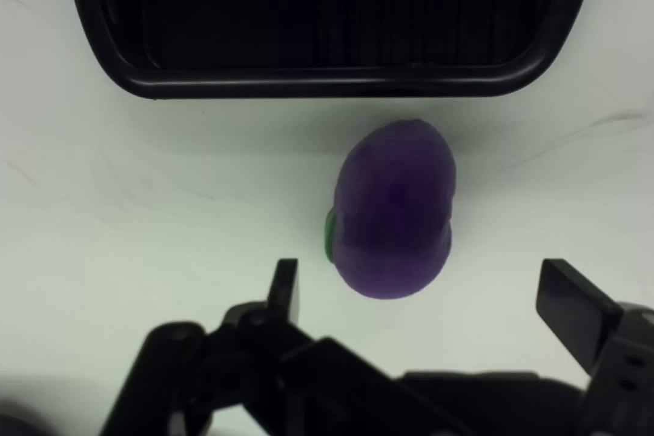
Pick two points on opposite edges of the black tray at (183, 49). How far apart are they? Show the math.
True size ≈ 23.4 cm
Edge pixels: (92, 49), (559, 49)
Size in pixels = 559 - 92 = 467 px
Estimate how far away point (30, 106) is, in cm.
26.8
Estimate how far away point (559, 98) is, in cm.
23.2
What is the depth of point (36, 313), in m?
0.290
